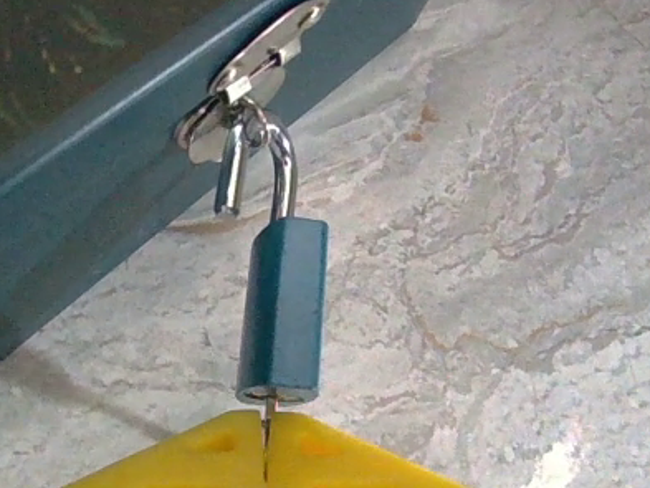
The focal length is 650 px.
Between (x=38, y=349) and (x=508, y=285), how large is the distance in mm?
105

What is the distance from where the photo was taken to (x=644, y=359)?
0.162 metres

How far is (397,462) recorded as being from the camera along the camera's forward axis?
7.8cm

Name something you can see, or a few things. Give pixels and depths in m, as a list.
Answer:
- small teal padlock (281, 306): 0.080 m
- key (267, 427): 0.086 m

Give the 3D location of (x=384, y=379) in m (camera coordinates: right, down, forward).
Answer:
(0.012, 0.029, 0.143)

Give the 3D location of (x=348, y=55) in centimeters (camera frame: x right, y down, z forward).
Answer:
(0.5, -4.2, 14.3)

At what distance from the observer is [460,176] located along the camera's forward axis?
6.43 inches

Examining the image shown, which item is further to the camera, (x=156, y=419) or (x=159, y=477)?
(x=156, y=419)

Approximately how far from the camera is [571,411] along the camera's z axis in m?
0.153

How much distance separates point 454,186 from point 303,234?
8.6 centimetres

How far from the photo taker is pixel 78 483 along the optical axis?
0.229ft

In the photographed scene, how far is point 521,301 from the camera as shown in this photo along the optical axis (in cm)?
15.8

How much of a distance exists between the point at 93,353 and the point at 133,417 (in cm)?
1.5

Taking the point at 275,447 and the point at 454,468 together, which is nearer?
the point at 275,447

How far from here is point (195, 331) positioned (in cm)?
13.4

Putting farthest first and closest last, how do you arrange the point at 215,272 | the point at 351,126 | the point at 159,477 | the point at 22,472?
the point at 351,126 → the point at 215,272 → the point at 22,472 → the point at 159,477

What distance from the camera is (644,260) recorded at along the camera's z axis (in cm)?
17.1
